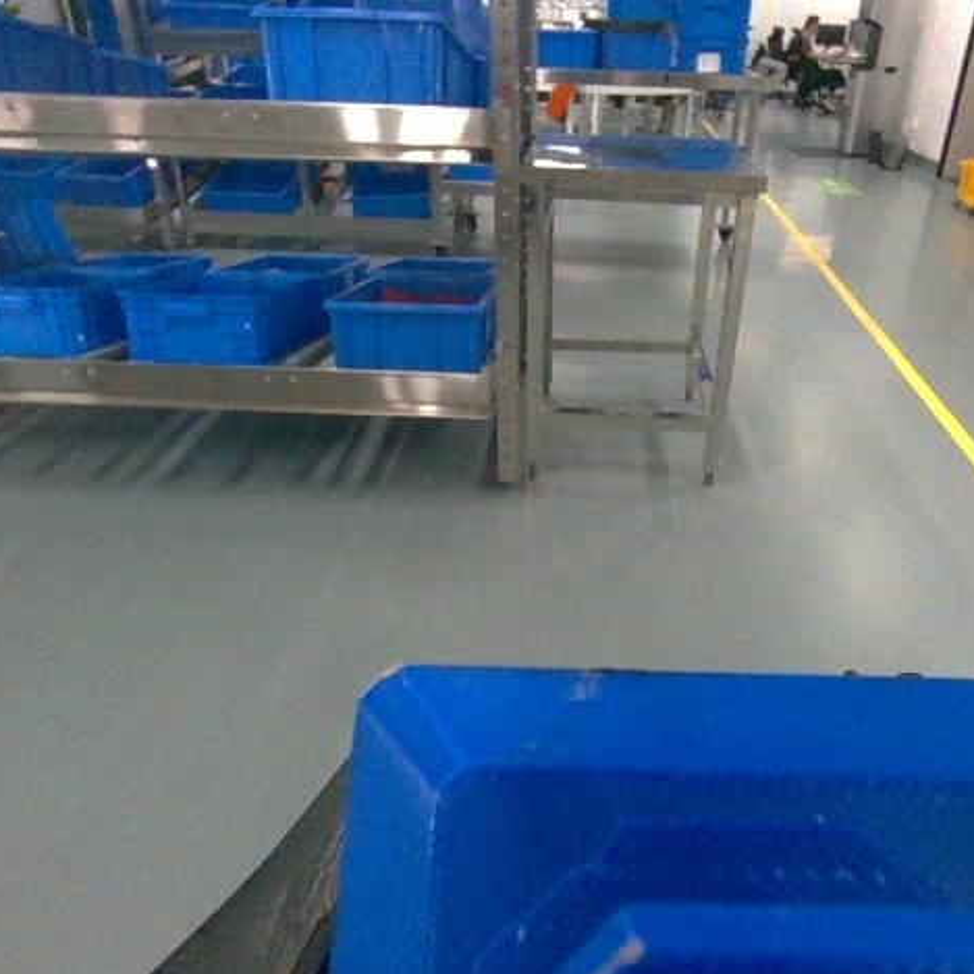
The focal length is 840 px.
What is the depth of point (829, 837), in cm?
6.8
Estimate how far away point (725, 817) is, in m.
0.069
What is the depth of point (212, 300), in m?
1.903
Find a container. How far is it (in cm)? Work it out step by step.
Pixel: (379, 333)
Opposite edges: (330, 319), (492, 324)
Apparent size = √((492 - 330)² + (324 - 319)²) = 162 px
True size ≈ 36.4 cm
Distance = focal length · true size / apparent size = 840 · 36.4 / 162 = 188.7 cm
